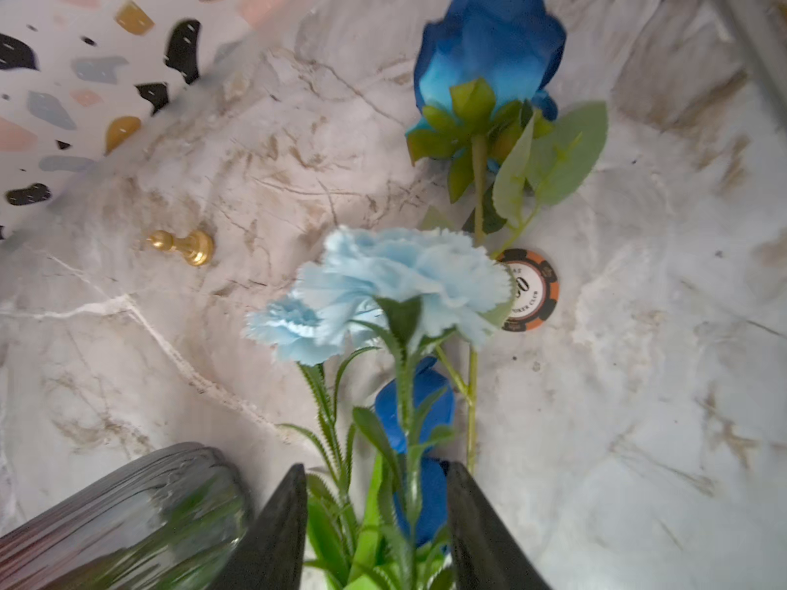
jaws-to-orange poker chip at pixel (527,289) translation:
right 3.0 in / up 0.6 in / forward 3.5 in
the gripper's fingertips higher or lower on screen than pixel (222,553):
higher
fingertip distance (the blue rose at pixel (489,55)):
5.8 in
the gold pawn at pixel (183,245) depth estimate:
9.2 in
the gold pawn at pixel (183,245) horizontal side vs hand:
left
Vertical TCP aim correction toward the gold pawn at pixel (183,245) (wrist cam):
up
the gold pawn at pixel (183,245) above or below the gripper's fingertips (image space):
above
